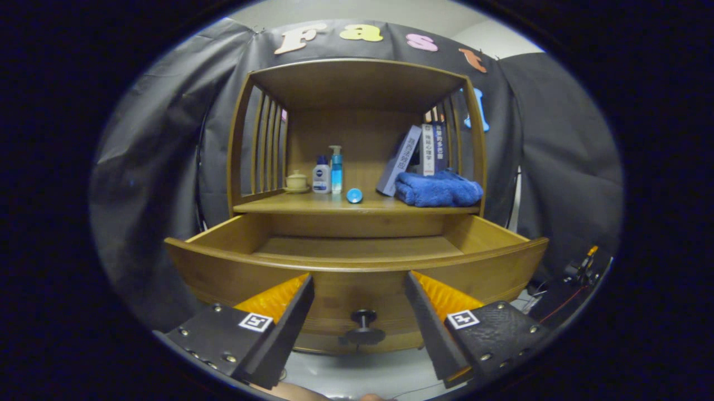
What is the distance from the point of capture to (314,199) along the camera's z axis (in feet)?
1.509

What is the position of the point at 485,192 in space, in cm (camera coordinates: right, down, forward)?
(27.2, -4.0, 33.7)

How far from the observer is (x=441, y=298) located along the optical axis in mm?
96

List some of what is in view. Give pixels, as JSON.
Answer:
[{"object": "countertop", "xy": [313, 205]}, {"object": "knob", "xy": [363, 323]}]

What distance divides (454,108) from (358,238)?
507 millimetres

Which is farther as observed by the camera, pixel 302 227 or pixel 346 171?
pixel 346 171

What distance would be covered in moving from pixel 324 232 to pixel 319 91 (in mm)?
496

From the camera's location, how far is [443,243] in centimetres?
43.1

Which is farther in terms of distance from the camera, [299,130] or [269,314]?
[299,130]

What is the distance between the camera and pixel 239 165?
334 millimetres

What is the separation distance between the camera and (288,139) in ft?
2.077

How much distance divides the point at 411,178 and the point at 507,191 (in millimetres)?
783

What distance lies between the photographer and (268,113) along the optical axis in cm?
42.0

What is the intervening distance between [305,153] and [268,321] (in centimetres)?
69.3

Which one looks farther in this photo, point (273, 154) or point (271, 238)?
point (273, 154)

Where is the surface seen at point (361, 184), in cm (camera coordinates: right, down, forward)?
(-0.1, -10.6, 69.5)

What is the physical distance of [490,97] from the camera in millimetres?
632

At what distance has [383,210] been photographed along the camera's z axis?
0.338 meters
